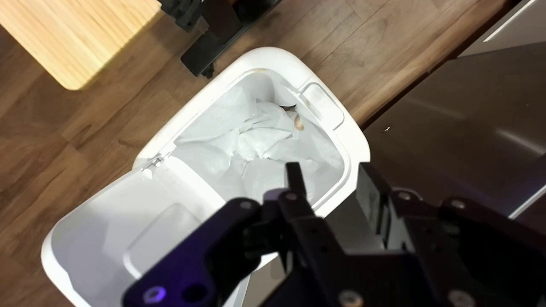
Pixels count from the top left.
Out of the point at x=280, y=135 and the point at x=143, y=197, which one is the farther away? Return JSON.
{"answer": "point at x=280, y=135"}
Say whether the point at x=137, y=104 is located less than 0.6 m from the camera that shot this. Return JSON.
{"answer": false}
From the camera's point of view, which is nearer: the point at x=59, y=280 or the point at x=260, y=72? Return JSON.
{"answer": "point at x=59, y=280"}
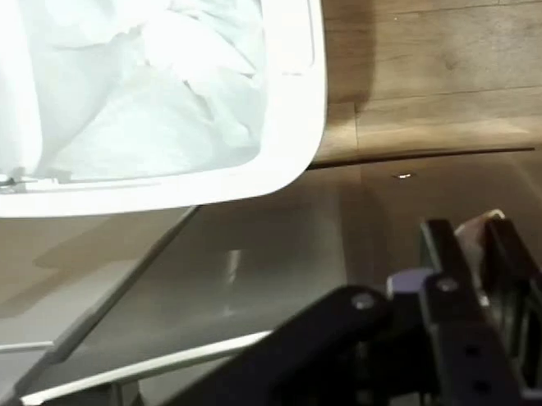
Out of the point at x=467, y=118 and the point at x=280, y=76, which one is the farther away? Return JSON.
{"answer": "point at x=467, y=118"}
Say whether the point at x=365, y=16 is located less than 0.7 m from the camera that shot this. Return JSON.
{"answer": false}
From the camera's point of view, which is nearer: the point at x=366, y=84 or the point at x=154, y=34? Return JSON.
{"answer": "point at x=154, y=34"}
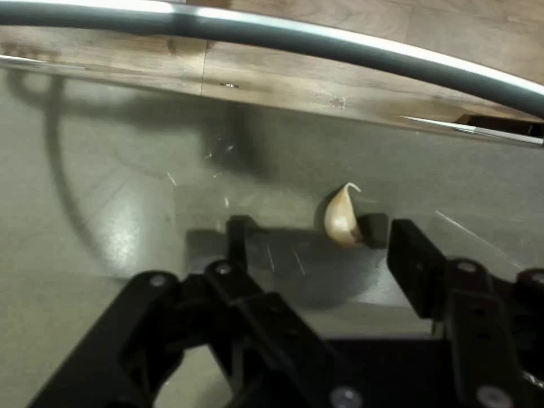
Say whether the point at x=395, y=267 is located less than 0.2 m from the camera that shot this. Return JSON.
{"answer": true}
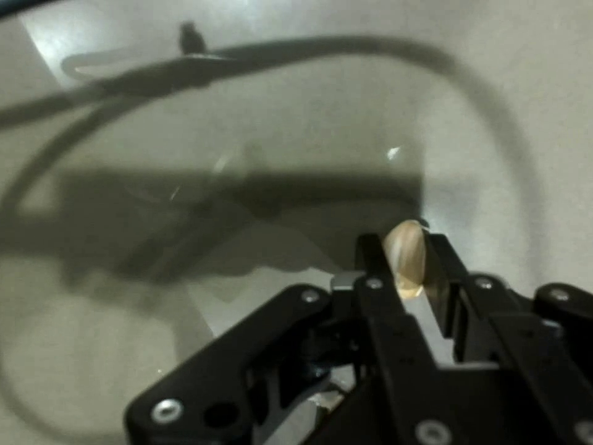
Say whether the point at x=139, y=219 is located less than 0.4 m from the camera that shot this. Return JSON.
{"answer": true}
